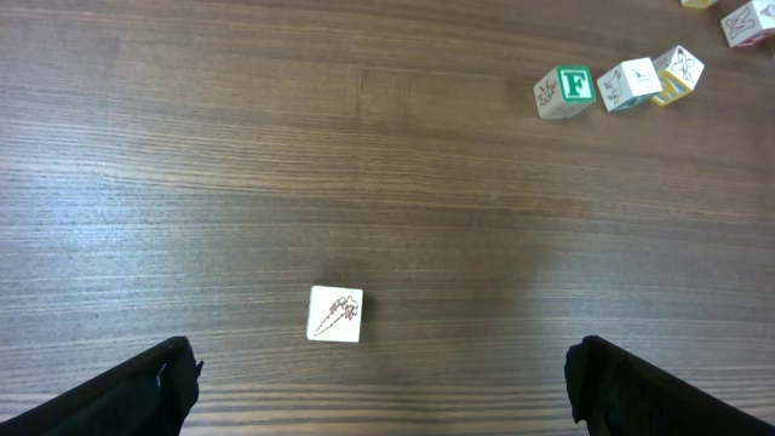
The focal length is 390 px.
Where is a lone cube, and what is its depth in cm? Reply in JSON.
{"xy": [336, 314], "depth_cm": 22.3}
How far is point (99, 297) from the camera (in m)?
0.226
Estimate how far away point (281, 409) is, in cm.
23.5
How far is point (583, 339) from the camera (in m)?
0.286
